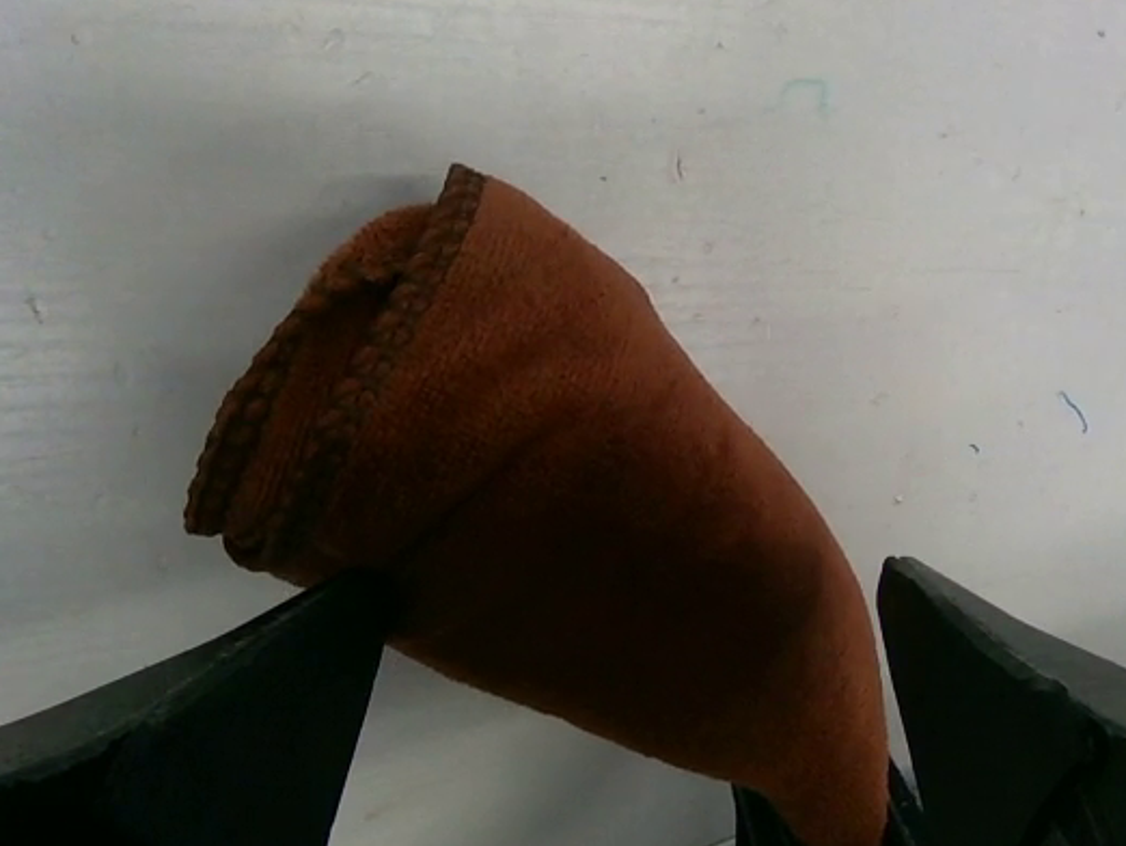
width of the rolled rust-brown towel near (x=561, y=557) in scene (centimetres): 6.3
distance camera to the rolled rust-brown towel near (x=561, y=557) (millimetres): 130
